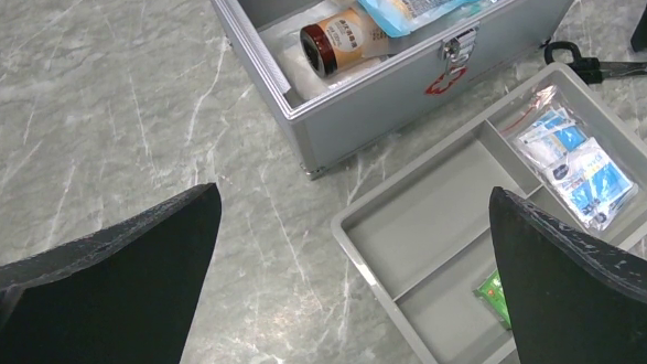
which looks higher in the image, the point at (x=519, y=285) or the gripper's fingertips the gripper's fingertips
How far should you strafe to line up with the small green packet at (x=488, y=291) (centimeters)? right: 8.9 cm
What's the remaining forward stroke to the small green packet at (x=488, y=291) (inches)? ~2.0 in
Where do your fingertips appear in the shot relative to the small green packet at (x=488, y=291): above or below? above
